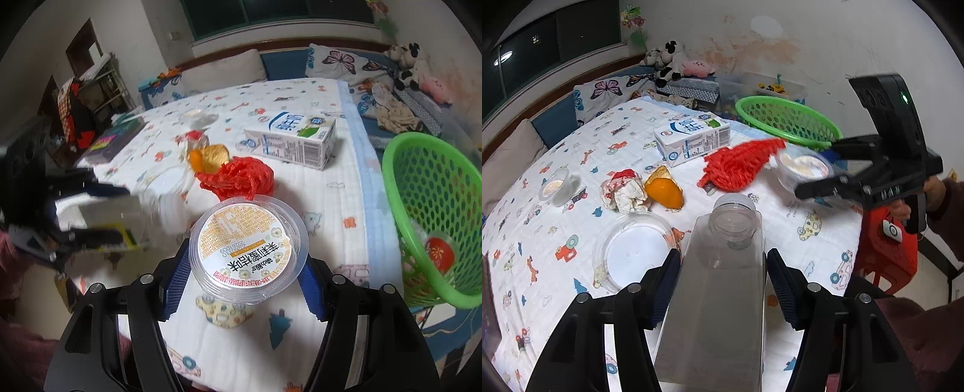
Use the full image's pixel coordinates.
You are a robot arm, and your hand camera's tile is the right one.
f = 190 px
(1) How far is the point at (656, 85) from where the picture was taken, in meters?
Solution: about 1.089 m
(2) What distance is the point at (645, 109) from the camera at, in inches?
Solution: about 16.8 in
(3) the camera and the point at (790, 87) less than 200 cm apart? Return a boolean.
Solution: true
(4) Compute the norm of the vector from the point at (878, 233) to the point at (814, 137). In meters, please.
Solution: about 0.366 m
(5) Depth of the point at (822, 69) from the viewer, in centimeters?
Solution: about 67.8 cm
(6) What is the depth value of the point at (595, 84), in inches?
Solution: about 30.0 in
